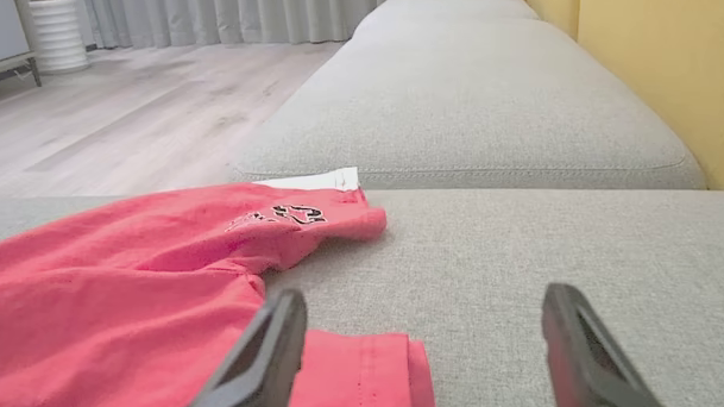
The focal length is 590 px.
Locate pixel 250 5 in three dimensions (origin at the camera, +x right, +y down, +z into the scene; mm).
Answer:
(-691, -1235, 3881)

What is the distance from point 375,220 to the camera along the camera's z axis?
36.7 cm

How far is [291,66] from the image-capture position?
3130mm

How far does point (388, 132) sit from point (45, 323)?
49.0 cm

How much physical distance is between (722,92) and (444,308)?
1.757ft

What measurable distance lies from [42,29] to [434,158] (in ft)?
10.378

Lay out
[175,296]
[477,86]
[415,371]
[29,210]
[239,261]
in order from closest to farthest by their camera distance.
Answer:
[415,371] → [175,296] → [239,261] → [29,210] → [477,86]

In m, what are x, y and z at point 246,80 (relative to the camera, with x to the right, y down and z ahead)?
(-0.530, -0.567, 2.854)

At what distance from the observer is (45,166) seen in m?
1.879

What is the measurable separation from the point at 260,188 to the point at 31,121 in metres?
2.337

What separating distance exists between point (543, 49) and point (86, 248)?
3.148 feet

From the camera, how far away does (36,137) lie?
2.200m

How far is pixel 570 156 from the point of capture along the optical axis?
62.5cm

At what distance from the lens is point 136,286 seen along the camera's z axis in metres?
0.276

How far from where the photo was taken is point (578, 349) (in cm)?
8.4

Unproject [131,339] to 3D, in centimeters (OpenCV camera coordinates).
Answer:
(-10.0, 6.0, 26.1)

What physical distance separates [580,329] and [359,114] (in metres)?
0.673

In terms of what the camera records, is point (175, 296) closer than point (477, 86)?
Yes

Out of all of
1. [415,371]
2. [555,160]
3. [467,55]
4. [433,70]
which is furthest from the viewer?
[467,55]

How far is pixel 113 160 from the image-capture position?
1881 millimetres

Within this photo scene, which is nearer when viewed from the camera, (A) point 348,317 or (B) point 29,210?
(A) point 348,317

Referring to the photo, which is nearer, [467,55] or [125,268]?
[125,268]

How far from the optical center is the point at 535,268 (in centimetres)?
33.0
